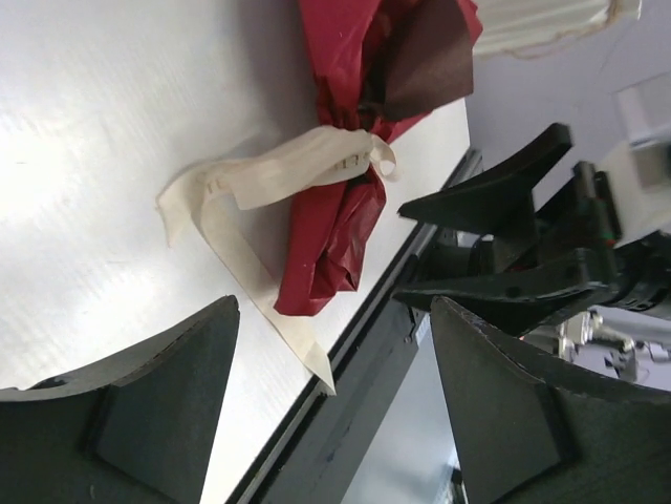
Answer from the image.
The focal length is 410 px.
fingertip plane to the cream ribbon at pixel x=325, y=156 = 0.152 metres
